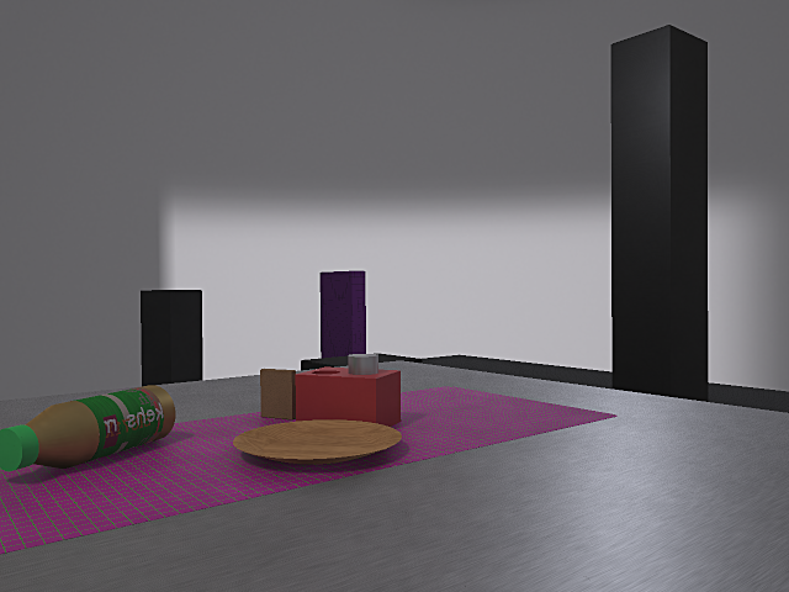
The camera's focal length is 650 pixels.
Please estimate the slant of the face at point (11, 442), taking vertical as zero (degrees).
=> 1°
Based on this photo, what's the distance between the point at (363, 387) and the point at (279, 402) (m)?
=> 0.115 metres
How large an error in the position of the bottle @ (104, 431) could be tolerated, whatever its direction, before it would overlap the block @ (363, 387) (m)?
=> 0.113 metres
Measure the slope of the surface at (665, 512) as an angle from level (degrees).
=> 0°
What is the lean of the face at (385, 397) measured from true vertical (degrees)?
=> 0°
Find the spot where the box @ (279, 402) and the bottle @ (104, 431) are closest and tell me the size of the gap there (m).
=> 0.118 metres
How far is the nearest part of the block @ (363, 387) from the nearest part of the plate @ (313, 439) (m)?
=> 0.005 metres
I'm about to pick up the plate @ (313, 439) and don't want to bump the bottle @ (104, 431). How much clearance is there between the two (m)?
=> 0.068 metres
